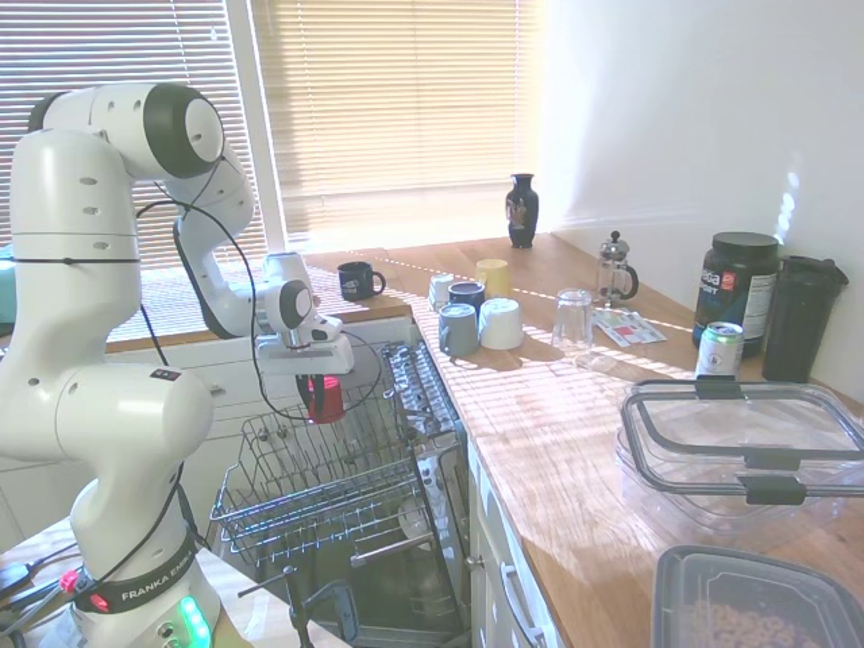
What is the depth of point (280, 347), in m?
1.079
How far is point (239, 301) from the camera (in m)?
0.919
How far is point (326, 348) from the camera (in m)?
1.062
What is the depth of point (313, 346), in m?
1.058
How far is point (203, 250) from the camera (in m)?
0.814
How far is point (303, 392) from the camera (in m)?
1.118
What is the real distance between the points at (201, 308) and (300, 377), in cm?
26.7
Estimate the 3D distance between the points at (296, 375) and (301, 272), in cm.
22.6
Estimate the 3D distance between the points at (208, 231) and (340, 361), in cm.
38.1
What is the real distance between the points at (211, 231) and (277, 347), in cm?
35.5
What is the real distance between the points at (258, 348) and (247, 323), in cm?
17.4
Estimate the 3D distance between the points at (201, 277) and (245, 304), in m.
0.086
